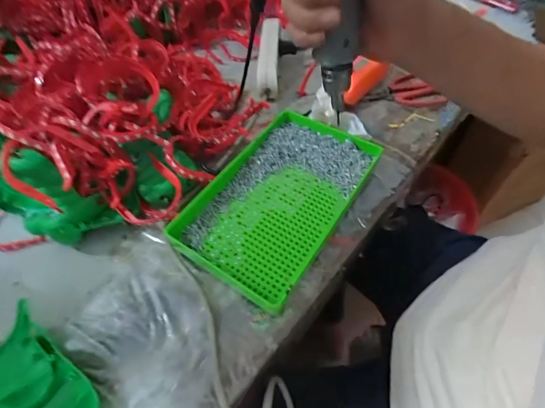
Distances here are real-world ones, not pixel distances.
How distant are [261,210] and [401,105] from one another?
29.6 centimetres

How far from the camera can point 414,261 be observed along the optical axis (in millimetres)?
537

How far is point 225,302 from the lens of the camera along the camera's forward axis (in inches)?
14.45

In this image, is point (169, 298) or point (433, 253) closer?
point (169, 298)

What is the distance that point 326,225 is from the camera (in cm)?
40.7

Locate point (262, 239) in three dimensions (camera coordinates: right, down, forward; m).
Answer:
(-0.011, 0.041, 0.398)

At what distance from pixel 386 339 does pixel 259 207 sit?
0.30 metres

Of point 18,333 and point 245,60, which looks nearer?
point 18,333

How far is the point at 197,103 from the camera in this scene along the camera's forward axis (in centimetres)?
53.1

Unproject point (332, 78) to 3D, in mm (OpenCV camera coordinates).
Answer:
(45, -96, 265)

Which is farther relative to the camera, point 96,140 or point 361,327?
point 361,327

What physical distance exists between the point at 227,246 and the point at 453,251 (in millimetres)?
345

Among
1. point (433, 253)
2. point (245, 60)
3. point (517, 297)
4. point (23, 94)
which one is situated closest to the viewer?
point (517, 297)

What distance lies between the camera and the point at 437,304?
1.219 feet

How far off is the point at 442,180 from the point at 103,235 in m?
0.91

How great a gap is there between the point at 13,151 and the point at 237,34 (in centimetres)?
52.4

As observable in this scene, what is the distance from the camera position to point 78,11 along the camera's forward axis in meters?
0.63

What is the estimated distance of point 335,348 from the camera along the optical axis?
86.8 centimetres

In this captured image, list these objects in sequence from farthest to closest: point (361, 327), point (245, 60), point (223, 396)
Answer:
point (361, 327) → point (245, 60) → point (223, 396)

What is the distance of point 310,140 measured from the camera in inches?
18.76

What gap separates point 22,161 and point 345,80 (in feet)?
1.08

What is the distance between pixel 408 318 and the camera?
40.0 centimetres

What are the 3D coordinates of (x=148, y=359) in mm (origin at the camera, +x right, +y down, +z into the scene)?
(-118, 149, 333)
